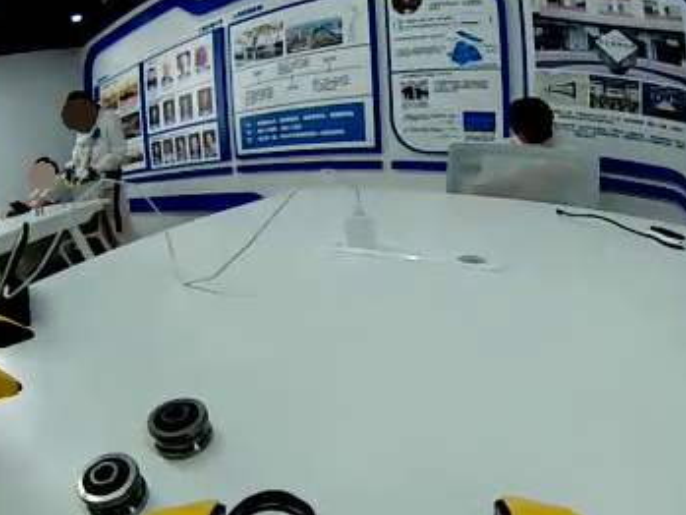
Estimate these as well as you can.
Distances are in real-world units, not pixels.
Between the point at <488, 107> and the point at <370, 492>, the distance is 217 centimeters.
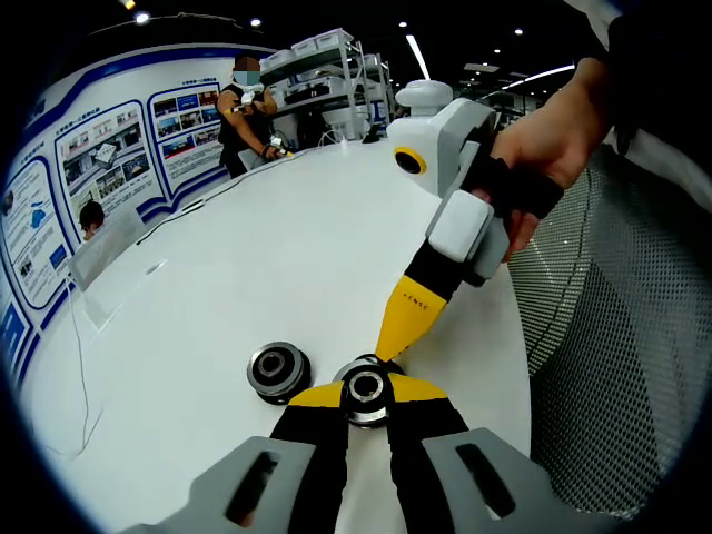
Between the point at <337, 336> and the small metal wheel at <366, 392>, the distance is 7 centimeters.
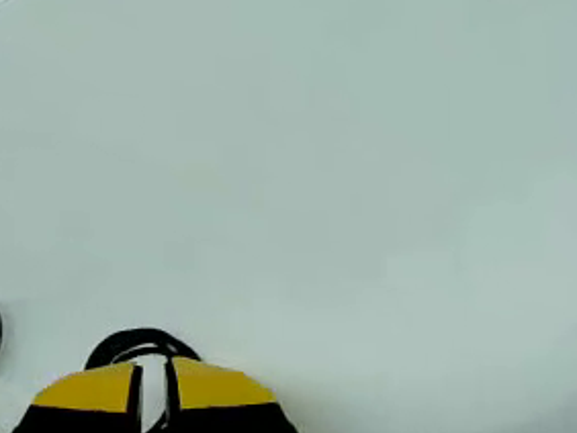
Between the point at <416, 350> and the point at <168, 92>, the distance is 17 centimeters.
